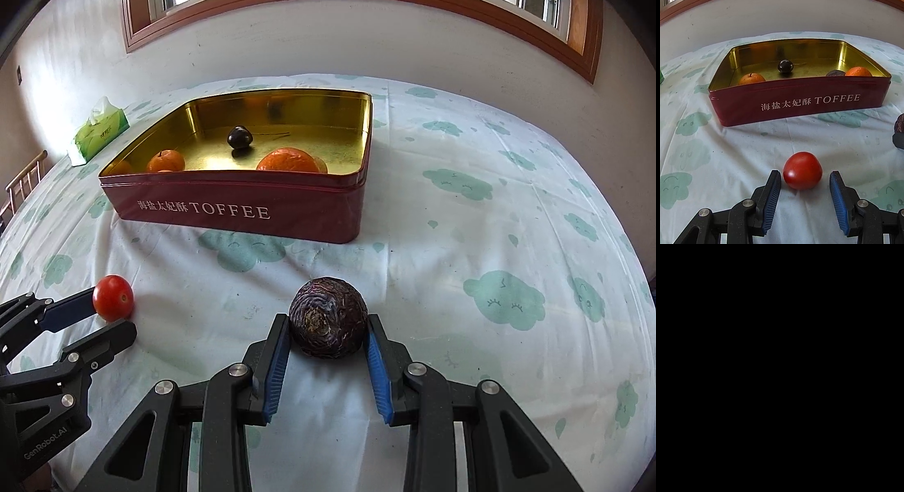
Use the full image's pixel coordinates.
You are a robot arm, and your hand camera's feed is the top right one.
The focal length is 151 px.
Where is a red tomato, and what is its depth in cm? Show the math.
Pixel: (802, 170)
Opposite edges: (784, 180), (819, 162)
Span in the image = sqrt((819 - 784)^2 + (180 - 162)^2) = 39 px
Physical span: about 3.0 cm
Distance from the camera = focal length * physical span / span in the image = 151 * 3.0 / 39 = 11.6 cm
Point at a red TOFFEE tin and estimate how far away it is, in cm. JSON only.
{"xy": [803, 102], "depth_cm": 16.9}
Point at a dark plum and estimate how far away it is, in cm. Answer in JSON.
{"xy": [785, 66], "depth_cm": 24.1}
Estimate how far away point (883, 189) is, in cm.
12.4
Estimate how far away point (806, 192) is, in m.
0.123
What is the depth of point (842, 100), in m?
0.179
